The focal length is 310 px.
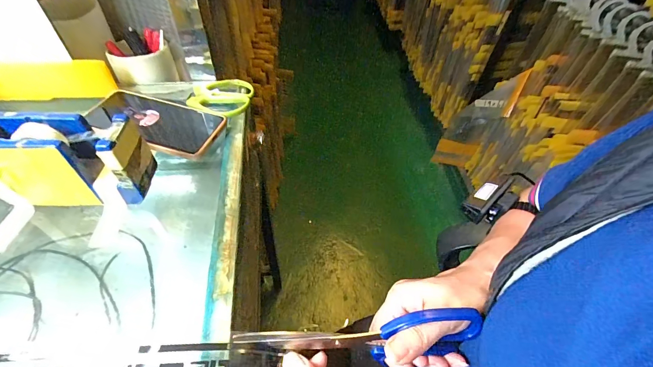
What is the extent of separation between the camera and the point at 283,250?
3.559ft

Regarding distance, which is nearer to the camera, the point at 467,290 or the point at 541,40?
the point at 467,290

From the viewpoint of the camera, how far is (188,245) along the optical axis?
0.463 meters

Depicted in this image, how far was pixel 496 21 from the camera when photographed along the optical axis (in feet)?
3.230

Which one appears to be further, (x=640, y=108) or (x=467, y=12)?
(x=467, y=12)

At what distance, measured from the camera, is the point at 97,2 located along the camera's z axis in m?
0.441

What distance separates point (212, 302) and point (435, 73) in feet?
4.476

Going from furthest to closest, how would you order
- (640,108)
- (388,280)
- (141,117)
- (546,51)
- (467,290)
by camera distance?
(388,280) → (546,51) → (640,108) → (141,117) → (467,290)

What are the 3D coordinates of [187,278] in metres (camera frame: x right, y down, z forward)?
(-0.197, 0.135, 0.438)

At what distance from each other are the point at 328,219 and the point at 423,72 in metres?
0.845

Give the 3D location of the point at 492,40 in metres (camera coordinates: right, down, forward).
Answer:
(0.554, -0.477, 1.026)

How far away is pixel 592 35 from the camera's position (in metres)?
0.695

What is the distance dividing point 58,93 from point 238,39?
0.267m

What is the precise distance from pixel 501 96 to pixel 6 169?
1.053 m

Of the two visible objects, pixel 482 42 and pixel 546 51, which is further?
pixel 482 42

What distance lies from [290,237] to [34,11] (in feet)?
2.965

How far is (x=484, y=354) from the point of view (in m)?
0.221

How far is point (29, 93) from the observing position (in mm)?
398

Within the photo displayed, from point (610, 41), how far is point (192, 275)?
3.055 feet

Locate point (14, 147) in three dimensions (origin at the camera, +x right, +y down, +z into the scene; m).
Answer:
(-0.249, -0.029, 0.245)

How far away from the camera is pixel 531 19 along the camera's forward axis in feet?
3.285

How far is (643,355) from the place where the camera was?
15.0cm

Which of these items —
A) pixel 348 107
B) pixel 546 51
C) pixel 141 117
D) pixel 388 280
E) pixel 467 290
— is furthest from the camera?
pixel 348 107
